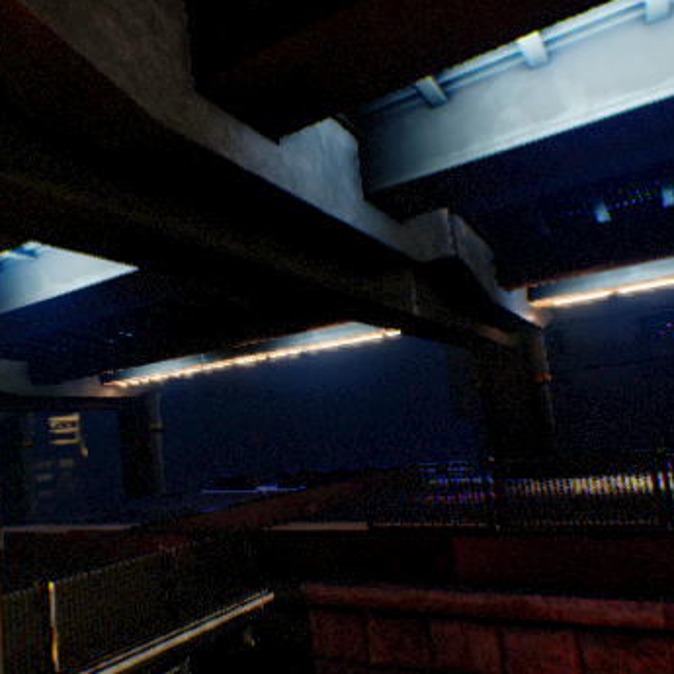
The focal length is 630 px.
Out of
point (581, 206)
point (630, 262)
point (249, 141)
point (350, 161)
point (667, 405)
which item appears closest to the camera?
point (249, 141)

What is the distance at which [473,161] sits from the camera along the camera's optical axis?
12278 mm

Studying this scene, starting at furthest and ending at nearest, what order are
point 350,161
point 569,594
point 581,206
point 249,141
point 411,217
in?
point 581,206, point 411,217, point 350,161, point 569,594, point 249,141

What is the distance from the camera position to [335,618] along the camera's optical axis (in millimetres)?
12008

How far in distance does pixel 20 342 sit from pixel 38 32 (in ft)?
90.6

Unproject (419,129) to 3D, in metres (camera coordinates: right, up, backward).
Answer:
(1.49, 3.99, -12.77)

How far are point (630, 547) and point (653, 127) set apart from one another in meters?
7.18

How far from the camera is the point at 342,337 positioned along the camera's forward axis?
3161 cm

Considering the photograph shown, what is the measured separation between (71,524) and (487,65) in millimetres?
24694

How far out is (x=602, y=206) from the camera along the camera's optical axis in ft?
67.8

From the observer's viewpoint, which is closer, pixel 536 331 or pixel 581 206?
pixel 581 206

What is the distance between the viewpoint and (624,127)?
468 inches

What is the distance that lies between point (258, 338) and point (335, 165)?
1744cm

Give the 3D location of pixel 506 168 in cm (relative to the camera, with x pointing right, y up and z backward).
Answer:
(317, 320, -1291)

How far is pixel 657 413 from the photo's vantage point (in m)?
39.7

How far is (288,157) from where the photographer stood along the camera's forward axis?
1044 centimetres

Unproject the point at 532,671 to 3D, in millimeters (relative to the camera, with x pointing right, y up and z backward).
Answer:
(3096, -5443, -10450)

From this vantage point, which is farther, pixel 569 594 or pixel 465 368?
pixel 465 368

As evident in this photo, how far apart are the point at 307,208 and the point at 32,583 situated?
11.2 meters

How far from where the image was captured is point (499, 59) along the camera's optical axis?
11.8 meters

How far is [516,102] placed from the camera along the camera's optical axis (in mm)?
12003

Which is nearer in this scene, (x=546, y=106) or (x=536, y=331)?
(x=546, y=106)

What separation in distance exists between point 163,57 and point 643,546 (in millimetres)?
9848
